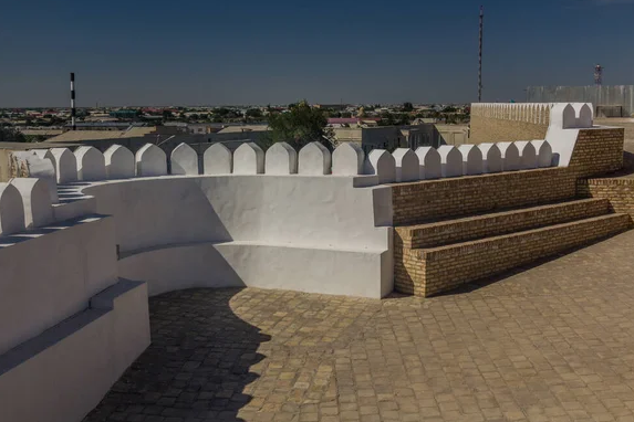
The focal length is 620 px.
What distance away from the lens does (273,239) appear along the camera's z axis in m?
7.97

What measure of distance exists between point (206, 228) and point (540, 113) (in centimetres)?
787

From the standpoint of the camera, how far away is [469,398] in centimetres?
484

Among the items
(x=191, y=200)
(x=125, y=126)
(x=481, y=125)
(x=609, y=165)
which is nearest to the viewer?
(x=191, y=200)

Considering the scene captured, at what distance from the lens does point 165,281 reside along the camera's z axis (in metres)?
7.67

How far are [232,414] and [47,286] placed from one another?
1687 millimetres

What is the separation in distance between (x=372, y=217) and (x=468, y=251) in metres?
1.25

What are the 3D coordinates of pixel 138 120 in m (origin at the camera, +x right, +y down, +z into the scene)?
(-20.13, -10.19, 70.24)

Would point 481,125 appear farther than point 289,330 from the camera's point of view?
Yes

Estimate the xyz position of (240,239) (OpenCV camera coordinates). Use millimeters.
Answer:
(-992, 367, 8070)

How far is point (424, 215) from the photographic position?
787 centimetres

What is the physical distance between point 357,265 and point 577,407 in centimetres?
319

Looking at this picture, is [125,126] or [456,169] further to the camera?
[125,126]

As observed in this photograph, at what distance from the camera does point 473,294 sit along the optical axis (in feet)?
23.8

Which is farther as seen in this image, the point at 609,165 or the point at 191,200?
the point at 609,165

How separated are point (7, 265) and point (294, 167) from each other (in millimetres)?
4414

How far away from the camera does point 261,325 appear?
655 centimetres

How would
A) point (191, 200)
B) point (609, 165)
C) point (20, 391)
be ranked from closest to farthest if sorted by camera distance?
point (20, 391) → point (191, 200) → point (609, 165)

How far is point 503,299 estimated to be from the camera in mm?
7030

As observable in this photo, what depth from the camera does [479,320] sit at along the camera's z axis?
6.43 m

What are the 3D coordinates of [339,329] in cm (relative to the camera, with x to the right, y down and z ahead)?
(23, 122, 638)

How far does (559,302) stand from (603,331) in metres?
0.88

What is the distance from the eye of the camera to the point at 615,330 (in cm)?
602
